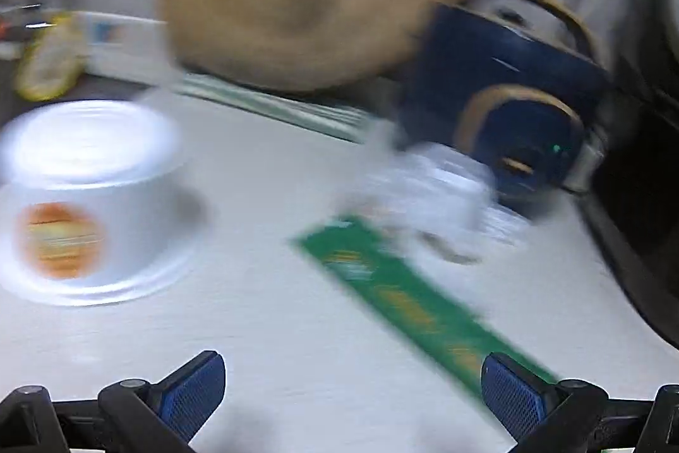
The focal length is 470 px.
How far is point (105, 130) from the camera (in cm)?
24.8
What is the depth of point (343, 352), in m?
0.267
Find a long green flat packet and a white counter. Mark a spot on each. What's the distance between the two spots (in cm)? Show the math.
Long green flat packet: at (421, 312), depth ≈ 28.5 cm
White counter: at (282, 337), depth ≈ 26.4 cm
Offset across the image ≈ 8.3 cm
Depth offset = 28.5 - 26.4 = 2.1 cm
Straight-line distance = √(offset across the image² + depth offset²) = √(8.3² + 2.1²) = 8.6 cm
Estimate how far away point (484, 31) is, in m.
0.370
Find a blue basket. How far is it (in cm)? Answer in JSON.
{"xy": [510, 103], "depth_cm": 37.4}
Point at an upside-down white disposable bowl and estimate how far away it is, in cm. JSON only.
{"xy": [93, 205], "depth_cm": 21.6}
